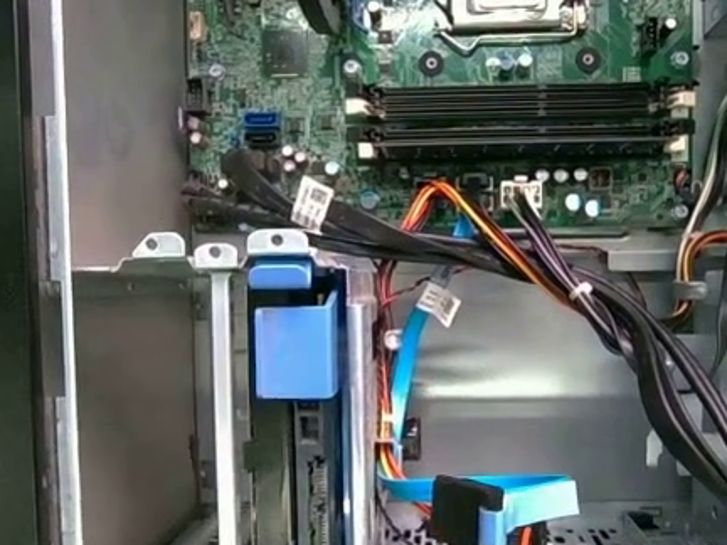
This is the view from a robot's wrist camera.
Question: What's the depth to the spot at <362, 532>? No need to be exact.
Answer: 20 centimeters

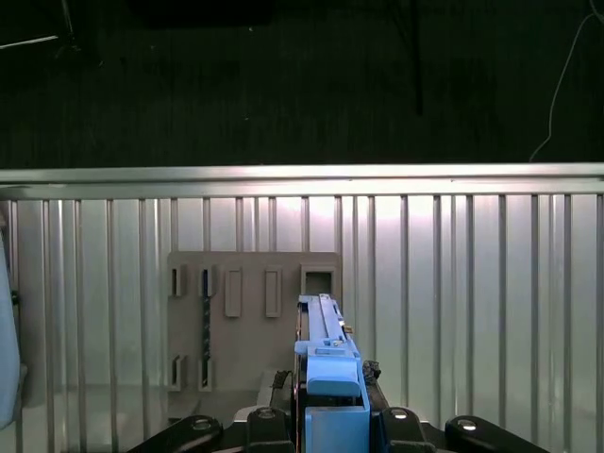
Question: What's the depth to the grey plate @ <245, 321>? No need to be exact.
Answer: 44 centimeters

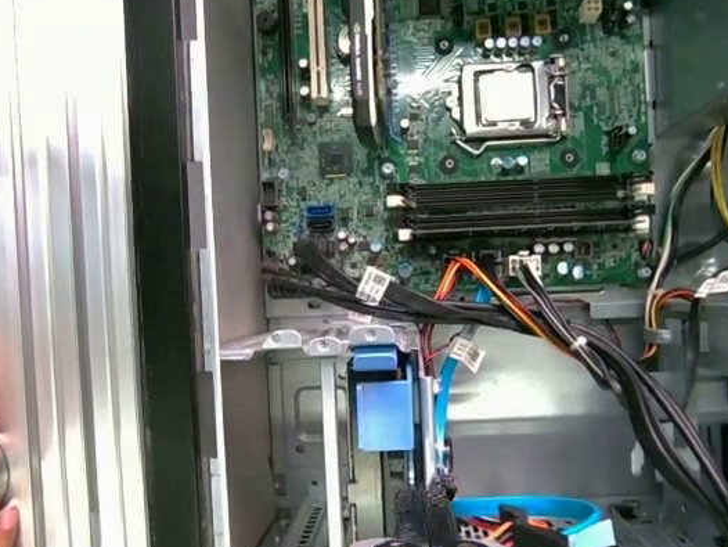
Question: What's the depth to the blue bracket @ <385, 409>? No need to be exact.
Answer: 21 centimeters

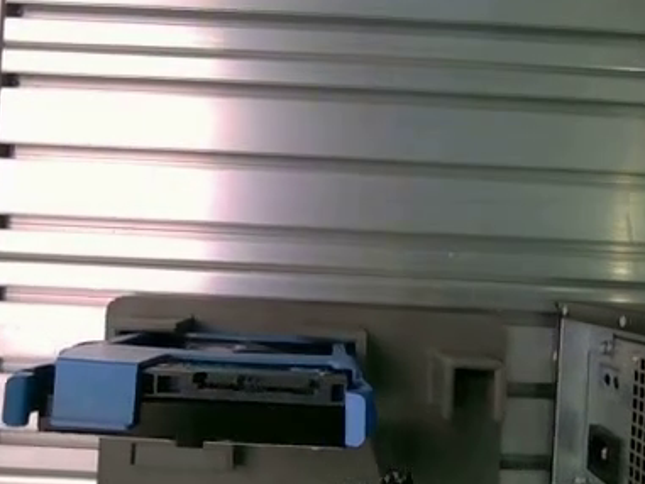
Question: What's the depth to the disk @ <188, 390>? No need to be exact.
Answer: 22 centimeters

